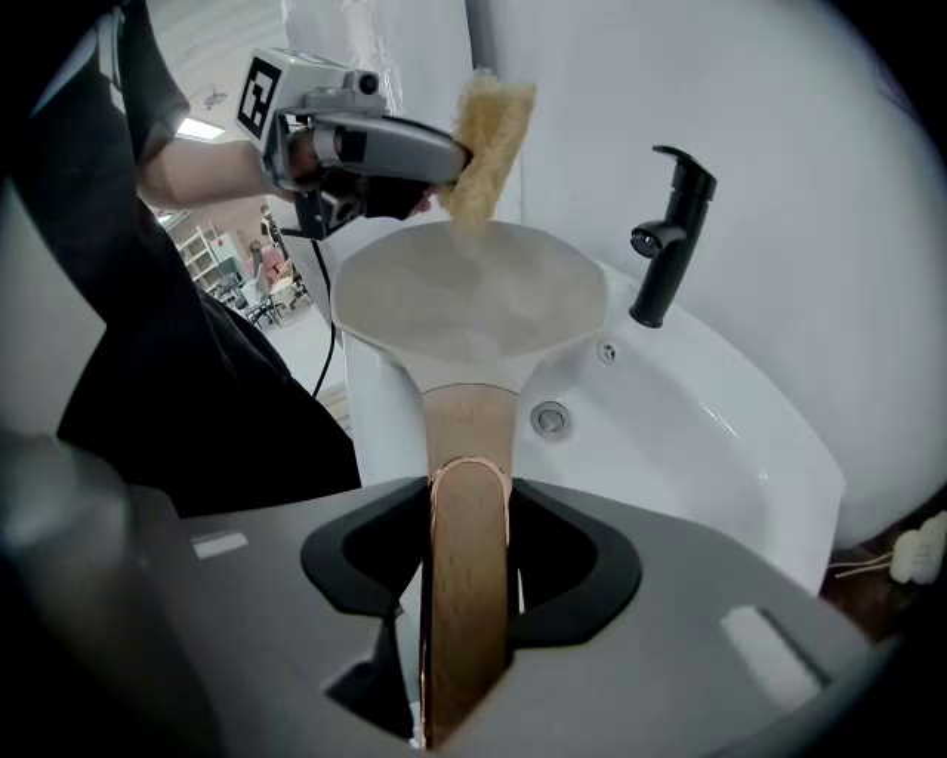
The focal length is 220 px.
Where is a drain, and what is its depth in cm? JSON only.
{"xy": [551, 419], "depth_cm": 28.6}
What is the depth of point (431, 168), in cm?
9.8
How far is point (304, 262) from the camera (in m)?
0.332
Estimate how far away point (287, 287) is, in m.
2.179
